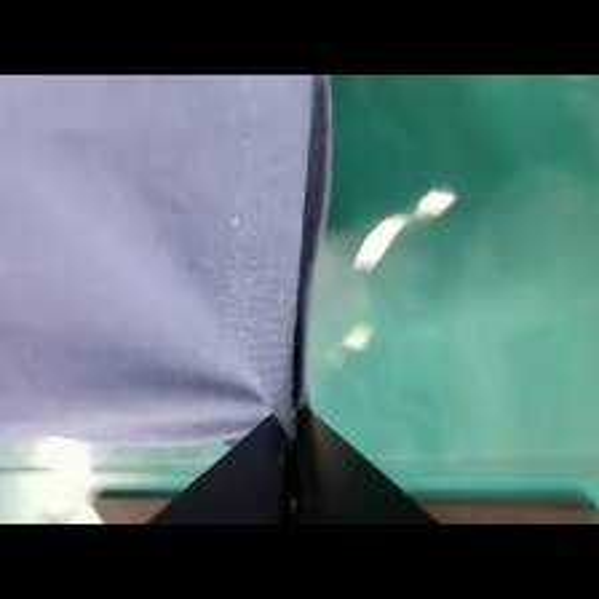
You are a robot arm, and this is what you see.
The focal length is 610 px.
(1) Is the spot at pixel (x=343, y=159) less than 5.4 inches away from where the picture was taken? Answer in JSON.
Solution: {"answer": false}
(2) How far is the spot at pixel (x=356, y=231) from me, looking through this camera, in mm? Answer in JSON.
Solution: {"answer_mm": 223}
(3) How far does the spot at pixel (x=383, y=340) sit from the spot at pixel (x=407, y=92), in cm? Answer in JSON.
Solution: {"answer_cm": 9.7}
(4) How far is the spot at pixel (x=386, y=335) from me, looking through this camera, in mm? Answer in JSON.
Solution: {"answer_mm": 247}
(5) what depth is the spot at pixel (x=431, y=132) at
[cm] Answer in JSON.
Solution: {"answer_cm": 19.6}
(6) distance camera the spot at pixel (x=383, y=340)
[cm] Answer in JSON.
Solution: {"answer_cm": 24.9}
